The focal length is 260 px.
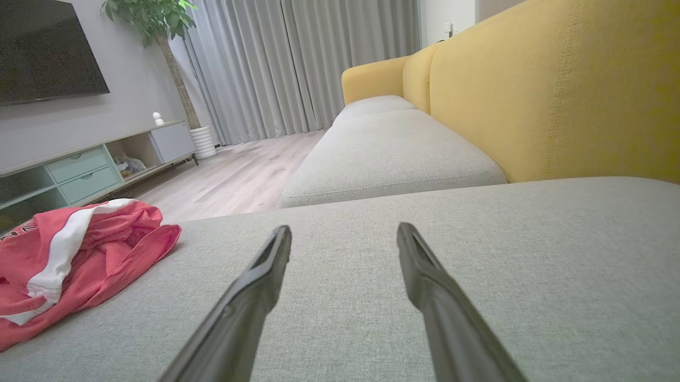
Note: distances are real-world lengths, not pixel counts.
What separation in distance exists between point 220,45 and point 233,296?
4.154 meters

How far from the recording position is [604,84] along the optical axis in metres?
0.419

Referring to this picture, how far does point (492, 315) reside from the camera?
0.654ft

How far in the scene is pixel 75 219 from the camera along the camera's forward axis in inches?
12.78

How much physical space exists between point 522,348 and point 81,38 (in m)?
3.319

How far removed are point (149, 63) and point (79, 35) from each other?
2.585 feet

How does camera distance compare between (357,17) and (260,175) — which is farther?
(357,17)

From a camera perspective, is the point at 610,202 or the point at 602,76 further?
the point at 602,76

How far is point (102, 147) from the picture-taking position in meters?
1.920

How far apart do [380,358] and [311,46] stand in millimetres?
3758

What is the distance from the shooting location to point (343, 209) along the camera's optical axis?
16.52 inches

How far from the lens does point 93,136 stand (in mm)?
2192

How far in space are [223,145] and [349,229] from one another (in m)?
4.066

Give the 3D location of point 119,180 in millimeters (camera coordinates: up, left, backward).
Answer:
(258, 1755, -2044)

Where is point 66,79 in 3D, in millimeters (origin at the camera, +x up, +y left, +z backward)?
(1043, 2140, -1928)

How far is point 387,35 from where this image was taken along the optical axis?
3118 mm

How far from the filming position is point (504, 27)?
605 mm

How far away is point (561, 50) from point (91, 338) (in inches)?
30.55

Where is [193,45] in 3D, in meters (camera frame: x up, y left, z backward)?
(2.167, 1.891, -3.309)

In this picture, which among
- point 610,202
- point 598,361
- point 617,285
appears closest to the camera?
point 598,361

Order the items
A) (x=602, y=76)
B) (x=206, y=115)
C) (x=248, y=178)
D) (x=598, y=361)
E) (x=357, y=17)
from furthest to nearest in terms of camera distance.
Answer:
(x=206, y=115), (x=357, y=17), (x=248, y=178), (x=602, y=76), (x=598, y=361)

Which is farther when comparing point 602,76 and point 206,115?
point 206,115

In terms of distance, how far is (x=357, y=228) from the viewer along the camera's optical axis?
348 mm
